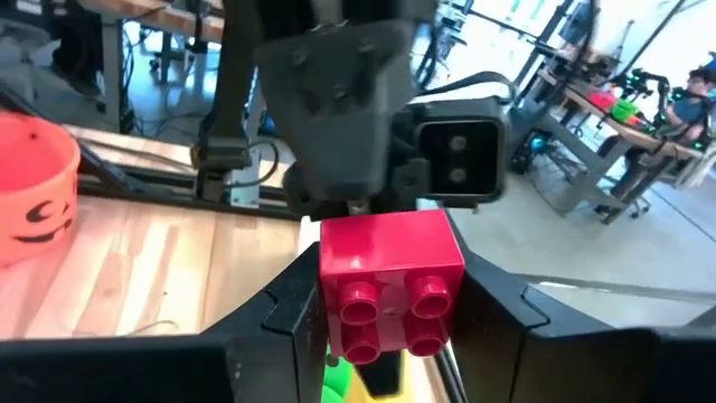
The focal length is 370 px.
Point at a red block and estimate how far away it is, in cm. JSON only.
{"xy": [391, 284], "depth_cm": 8.3}
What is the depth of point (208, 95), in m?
2.443
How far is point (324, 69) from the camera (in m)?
0.124
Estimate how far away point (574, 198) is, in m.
2.960
